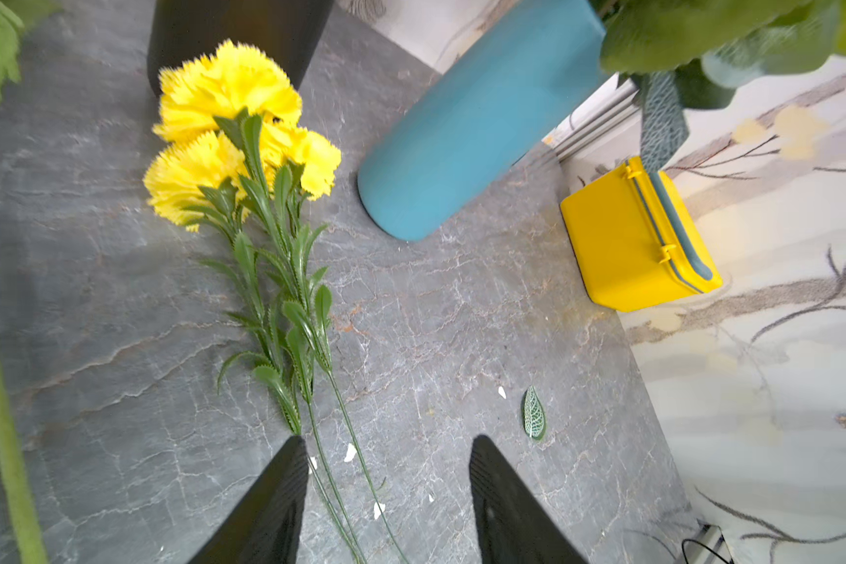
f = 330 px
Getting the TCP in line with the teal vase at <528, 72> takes 3 inches right and 4 inches up.
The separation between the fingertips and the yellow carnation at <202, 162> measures 7 inches.
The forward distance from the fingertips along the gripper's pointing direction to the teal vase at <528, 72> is 7 inches.
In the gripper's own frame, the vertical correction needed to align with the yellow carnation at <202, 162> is 2 inches up.
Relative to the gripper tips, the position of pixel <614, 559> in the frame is lower.
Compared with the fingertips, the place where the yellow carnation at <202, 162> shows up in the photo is higher.
